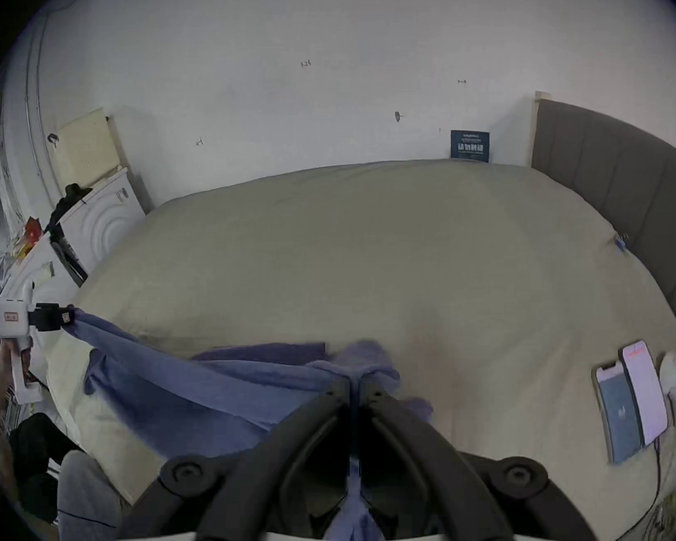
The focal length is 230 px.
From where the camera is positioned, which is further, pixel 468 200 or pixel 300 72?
pixel 300 72

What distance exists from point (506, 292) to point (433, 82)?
0.868m

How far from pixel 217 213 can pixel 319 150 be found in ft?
1.675

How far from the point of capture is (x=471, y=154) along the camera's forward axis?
0.824 metres

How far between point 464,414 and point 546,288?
0.795 feet

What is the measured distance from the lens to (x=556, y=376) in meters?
0.176

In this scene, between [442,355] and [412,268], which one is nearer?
[442,355]

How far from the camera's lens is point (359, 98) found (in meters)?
0.777

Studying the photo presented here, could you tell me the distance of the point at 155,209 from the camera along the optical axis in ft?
3.830

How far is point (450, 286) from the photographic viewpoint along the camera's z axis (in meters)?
0.320

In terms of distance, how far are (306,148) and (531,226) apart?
3.000ft

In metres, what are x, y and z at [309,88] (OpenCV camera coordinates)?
(-0.131, -0.742, 0.771)

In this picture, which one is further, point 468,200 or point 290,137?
point 290,137

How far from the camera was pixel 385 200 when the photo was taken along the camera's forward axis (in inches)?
22.57

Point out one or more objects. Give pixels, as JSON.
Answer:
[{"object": "grey padded headboard", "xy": [648, 226]}]

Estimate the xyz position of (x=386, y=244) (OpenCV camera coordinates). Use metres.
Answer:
(0.090, -0.049, 0.426)

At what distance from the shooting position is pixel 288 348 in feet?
0.939

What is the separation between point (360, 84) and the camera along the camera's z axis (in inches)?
29.01
